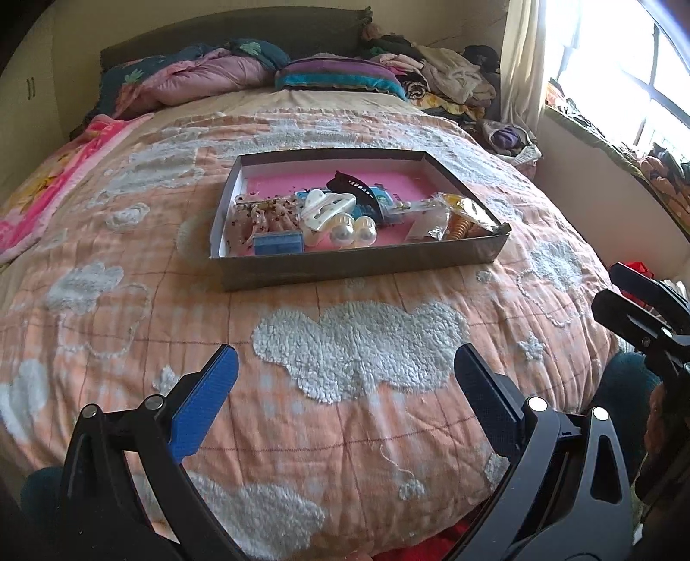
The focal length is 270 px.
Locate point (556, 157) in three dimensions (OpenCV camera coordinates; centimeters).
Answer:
(139.3, -77.0, 120.0)

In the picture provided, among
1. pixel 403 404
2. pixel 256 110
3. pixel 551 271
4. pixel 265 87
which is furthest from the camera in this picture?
pixel 265 87

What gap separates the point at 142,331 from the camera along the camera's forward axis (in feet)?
0.585

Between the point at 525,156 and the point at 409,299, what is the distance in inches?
59.58

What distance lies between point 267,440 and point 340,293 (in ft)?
0.450

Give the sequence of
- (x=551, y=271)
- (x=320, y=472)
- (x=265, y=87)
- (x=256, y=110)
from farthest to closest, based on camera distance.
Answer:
(x=265, y=87) > (x=256, y=110) > (x=551, y=271) > (x=320, y=472)

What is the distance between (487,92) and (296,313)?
6.454 ft

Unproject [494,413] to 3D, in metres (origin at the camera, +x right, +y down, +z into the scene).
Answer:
(0.049, 0.045, 0.068)

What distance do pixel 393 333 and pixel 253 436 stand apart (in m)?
0.138

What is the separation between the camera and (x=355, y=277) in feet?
0.807

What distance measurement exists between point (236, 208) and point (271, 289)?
0.333 feet

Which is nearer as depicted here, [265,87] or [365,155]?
[365,155]

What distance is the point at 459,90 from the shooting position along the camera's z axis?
1.293m

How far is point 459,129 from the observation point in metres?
0.679

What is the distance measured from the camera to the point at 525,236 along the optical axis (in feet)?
1.079

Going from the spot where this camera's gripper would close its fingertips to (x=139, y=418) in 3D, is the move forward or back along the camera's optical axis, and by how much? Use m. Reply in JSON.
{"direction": "back", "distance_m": 0.080}

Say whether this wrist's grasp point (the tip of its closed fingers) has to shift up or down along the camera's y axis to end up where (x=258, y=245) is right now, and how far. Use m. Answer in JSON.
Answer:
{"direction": "up", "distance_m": 0.059}

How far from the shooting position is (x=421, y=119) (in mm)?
689

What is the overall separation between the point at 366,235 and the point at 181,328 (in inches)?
7.27

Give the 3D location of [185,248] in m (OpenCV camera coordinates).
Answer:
(-0.173, -0.029, 0.251)

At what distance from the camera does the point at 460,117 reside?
1.449 meters

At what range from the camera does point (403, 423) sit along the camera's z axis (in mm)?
166

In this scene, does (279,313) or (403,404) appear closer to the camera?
(403,404)

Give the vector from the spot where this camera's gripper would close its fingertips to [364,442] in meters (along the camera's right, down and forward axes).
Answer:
(0.014, 0.080, 0.025)

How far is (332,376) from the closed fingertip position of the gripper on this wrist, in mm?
68

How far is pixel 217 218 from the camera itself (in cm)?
23.6
